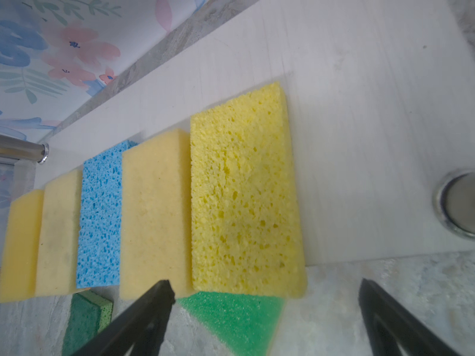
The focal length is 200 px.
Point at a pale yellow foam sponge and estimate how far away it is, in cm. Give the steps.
Position in the image: (248, 252)
Endpoints: (229, 101), (251, 294)
Apparent size = √((251 - 229)² + (294 - 101)²) = 194 px
Real size ≈ 11.9 cm
Depth = focal length × real size / apparent size = 200 × 11.9 / 194 = 12.3 cm
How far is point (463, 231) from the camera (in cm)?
9.2
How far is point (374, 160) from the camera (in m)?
0.113
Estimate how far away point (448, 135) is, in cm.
10.1
